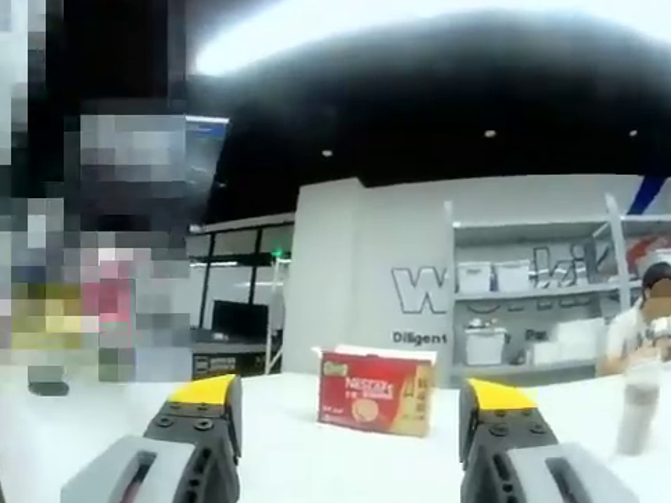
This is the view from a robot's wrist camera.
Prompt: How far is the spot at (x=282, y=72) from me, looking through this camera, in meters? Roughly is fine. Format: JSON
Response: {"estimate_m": 1.86}

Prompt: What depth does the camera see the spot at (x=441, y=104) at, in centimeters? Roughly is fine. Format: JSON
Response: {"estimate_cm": 200}

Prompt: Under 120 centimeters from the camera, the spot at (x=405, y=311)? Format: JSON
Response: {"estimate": false}

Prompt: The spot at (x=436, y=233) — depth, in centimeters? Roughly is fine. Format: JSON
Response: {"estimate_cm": 279}

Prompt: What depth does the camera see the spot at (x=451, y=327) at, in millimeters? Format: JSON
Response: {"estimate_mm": 1926}

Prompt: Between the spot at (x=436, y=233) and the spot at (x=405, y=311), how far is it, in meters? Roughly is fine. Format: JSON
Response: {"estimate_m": 0.83}

